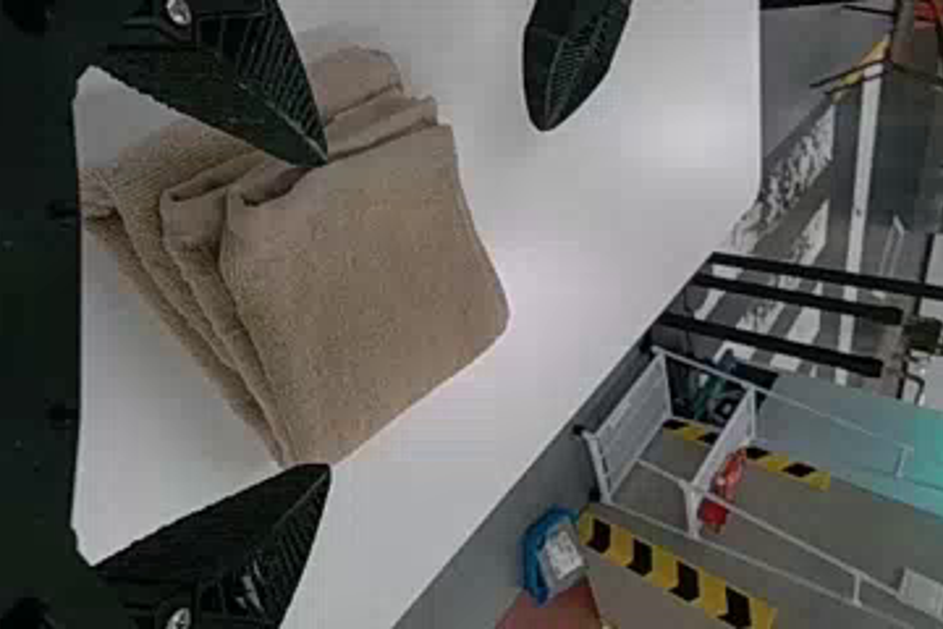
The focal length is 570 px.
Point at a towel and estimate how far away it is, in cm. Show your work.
Pixel: (313, 276)
Edges: (181, 339), (451, 135)
Size in pixels = sqrt((451 - 181)^2 + (339 - 135)^2) = 338 px
True size ≈ 18.1 cm
Distance from the camera = focal length * true size / size in pixels = 570 * 18.1 / 338 = 30.5 cm
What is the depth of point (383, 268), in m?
0.324
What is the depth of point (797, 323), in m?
4.362
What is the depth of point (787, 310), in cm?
406.9
